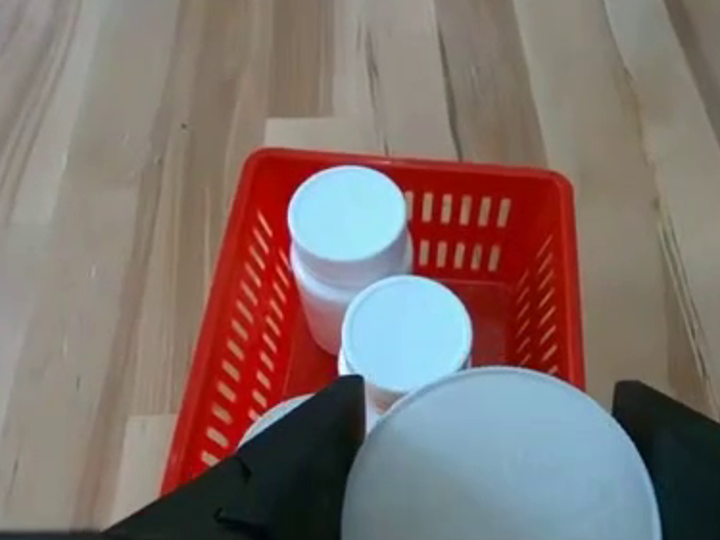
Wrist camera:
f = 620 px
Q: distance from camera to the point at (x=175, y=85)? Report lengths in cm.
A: Around 32.4 cm
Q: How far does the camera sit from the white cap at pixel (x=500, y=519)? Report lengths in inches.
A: Around 2.9 in
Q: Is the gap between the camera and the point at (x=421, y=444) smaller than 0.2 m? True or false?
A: True
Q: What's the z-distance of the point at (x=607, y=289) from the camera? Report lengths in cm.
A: Around 25.1 cm
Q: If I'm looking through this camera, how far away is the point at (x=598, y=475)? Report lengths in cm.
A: Around 7.4 cm
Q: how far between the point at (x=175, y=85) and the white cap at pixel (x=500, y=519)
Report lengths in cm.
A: Around 29.7 cm
